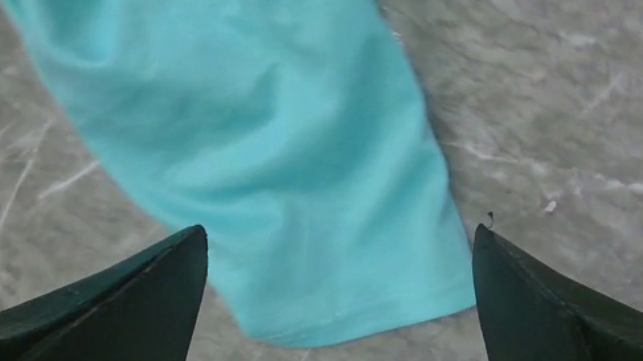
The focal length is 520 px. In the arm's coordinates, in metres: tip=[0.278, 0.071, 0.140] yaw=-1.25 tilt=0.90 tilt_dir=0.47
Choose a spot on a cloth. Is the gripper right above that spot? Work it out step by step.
Cloth: at (191, 7)
Spot straight below the gripper: (391, 213)
Offset right in the picture ≈ -0.086 m
Offset up in the picture ≈ 0.096 m
Picture right, in the arm's axes = (cos(yaw), sin(yaw)) = (cos(-1.25), sin(-1.25)) = (0.315, -0.949)
Picture up, in the arm's axes = (-sin(yaw), cos(yaw)) = (0.949, 0.315)
Move = offset right × picture right + offset up × picture up = -0.086 × (0.315, -0.949) + 0.096 × (0.949, 0.315) = (0.064, 0.112) m
Goal = tip + move = (0.278, 0.071) + (0.064, 0.112) = (0.342, 0.183) m
Length of the move = √(0.064² + 0.112²) = 0.129 m
Lined up (within 0.02 m)? 0.129 ≥ 0.02, so no
